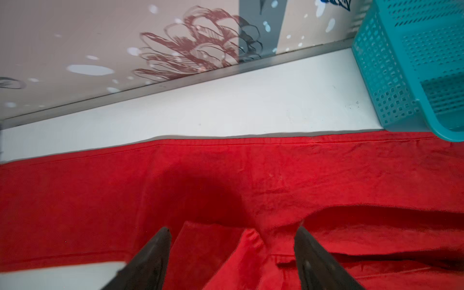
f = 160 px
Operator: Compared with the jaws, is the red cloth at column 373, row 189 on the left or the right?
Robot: right
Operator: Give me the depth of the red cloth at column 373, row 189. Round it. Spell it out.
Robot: thirty centimetres
